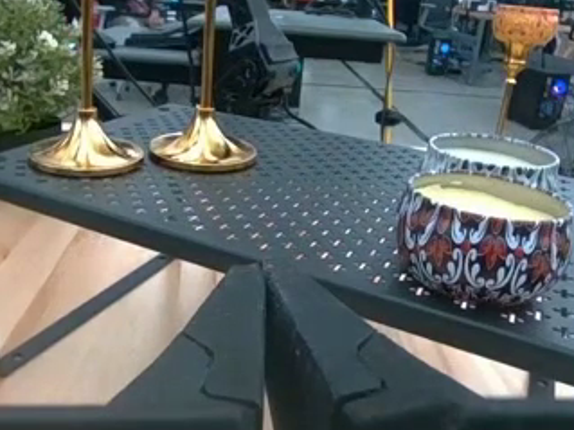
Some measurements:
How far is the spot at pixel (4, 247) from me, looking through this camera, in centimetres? 50.2 centimetres from the camera.
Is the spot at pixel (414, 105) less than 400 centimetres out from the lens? No.
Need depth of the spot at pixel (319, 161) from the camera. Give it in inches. Close to 14.8 inches.
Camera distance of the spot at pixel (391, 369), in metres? I'd estimate 0.067 metres.
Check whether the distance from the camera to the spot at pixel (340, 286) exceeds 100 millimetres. Yes.
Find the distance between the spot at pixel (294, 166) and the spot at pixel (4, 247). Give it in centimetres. It comes to 30.3 centimetres.
